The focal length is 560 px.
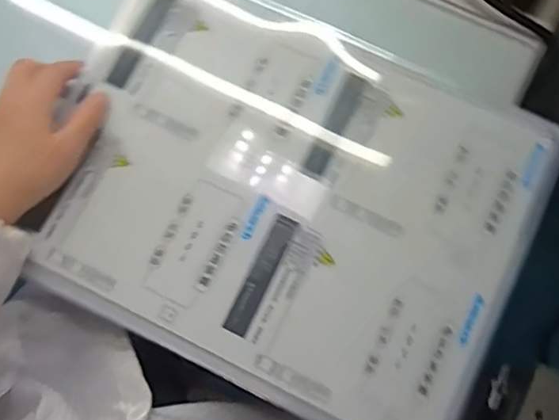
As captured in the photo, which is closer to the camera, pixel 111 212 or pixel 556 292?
pixel 111 212

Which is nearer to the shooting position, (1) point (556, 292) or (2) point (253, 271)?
(2) point (253, 271)

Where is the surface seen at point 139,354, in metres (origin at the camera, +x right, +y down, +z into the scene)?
(-0.109, 0.113, 0.437)

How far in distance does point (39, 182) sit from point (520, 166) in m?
0.377

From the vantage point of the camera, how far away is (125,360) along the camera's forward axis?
0.440m

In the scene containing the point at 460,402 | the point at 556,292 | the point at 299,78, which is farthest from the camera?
the point at 556,292

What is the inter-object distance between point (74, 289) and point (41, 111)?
14.0 centimetres

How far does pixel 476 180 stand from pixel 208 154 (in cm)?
21.5

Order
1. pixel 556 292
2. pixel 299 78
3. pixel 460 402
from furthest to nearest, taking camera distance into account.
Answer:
pixel 556 292
pixel 299 78
pixel 460 402

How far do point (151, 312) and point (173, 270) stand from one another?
3.5 cm

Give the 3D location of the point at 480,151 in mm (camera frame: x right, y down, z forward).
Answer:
(162, -47, 451)

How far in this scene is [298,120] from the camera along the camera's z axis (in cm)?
45.6

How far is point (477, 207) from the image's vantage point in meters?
0.439

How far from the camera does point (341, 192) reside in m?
0.441

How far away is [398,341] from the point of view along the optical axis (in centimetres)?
41.6

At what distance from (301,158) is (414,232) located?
107mm

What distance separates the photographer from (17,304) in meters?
0.554

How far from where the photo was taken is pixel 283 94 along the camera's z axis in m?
0.463

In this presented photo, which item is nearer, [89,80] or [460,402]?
[460,402]

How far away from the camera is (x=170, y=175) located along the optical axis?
44.8cm

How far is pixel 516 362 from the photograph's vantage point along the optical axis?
80.1cm

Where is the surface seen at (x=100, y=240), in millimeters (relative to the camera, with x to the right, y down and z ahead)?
(-140, 24, 437)

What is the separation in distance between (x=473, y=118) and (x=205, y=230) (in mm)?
237
